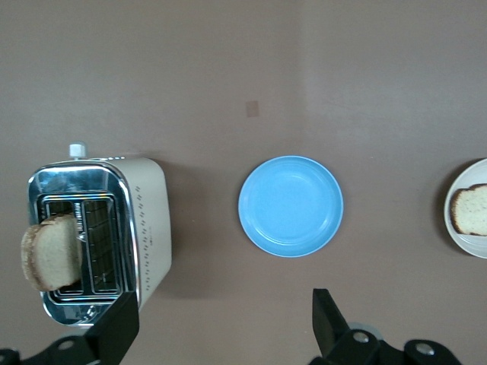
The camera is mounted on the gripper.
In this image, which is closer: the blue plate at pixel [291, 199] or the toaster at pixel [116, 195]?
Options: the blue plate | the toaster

the toaster

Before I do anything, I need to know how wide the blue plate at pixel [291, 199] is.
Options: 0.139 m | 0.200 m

0.200 m

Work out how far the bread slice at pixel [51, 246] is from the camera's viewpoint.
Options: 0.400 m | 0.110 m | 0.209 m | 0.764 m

0.400 m

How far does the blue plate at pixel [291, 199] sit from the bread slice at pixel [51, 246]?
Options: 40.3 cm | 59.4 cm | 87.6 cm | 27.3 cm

40.3 cm

